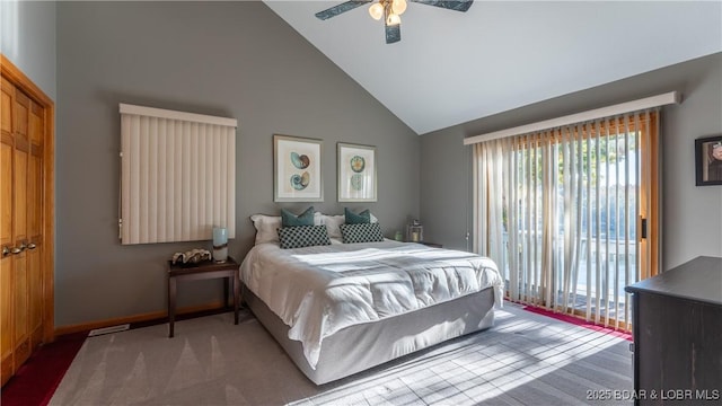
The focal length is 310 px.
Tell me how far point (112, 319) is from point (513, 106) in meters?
5.25

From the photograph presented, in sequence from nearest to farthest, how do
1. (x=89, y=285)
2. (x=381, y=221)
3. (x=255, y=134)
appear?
(x=89, y=285)
(x=255, y=134)
(x=381, y=221)

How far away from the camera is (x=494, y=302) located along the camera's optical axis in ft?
10.0

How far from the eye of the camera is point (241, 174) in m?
3.93

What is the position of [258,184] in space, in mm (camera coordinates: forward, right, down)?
(4047, -1336, -244)

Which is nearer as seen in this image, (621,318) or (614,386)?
(614,386)

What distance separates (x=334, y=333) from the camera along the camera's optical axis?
82.6 inches

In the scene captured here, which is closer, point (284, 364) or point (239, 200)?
point (284, 364)

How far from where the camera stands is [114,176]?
10.7 feet

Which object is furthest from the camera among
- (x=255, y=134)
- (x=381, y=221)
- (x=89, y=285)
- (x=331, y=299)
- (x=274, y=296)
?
(x=381, y=221)

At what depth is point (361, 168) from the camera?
16.1 feet

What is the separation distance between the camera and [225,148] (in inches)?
147

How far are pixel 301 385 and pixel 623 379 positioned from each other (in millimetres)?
2252

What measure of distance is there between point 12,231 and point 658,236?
5283 mm

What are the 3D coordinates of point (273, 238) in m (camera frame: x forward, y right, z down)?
(3.89, -1.10, 0.45)

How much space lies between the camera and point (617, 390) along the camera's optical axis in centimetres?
206

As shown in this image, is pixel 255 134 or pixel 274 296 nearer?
pixel 274 296

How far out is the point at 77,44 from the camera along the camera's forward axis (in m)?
3.08

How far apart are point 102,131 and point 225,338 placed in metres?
2.47

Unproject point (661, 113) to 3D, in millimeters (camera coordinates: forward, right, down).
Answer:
(2850, 2770, -826)

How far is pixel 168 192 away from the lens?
3.44 m

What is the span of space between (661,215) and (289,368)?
3.53 meters

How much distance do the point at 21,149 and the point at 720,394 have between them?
4.28 meters
